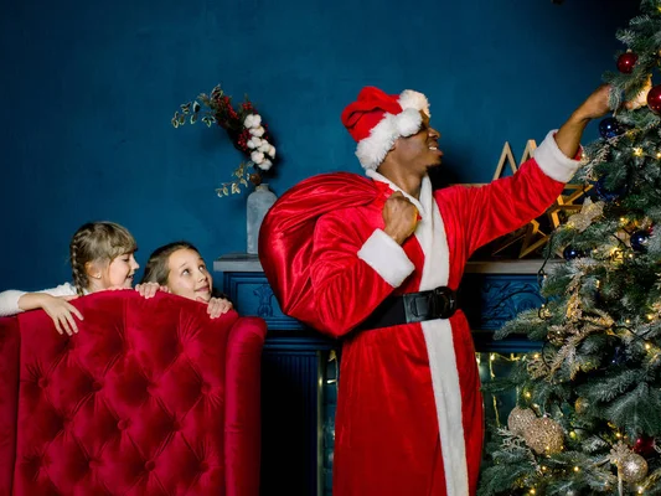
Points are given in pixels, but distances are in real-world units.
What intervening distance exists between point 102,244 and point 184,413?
730 millimetres

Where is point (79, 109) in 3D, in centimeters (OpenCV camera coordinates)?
(-108, -60, 320)

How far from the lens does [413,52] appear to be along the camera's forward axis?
3.15 metres

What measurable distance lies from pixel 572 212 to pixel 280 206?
1106mm

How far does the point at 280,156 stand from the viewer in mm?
3186

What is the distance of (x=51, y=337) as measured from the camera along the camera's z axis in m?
1.91

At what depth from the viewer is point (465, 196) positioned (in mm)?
2420

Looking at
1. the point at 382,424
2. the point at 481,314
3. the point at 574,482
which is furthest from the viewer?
the point at 481,314

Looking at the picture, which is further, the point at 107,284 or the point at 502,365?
the point at 502,365

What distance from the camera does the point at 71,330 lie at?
193 centimetres

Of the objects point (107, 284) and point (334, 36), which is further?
point (334, 36)

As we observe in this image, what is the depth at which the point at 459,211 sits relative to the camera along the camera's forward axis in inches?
93.9

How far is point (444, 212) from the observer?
7.75ft

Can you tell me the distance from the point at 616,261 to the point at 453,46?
170 cm

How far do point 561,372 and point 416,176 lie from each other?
799 millimetres

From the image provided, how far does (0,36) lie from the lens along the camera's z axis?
319 cm

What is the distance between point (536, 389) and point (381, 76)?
67.1 inches

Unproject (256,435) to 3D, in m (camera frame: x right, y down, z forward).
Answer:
(-0.19, 0.49, 1.92)

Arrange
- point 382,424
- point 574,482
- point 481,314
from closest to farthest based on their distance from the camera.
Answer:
1. point 574,482
2. point 382,424
3. point 481,314

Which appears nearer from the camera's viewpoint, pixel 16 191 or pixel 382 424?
pixel 382 424

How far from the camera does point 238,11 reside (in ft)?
10.4

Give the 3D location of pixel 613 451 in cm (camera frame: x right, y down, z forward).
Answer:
(64, 46, 170)

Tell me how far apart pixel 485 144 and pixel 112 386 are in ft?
6.27
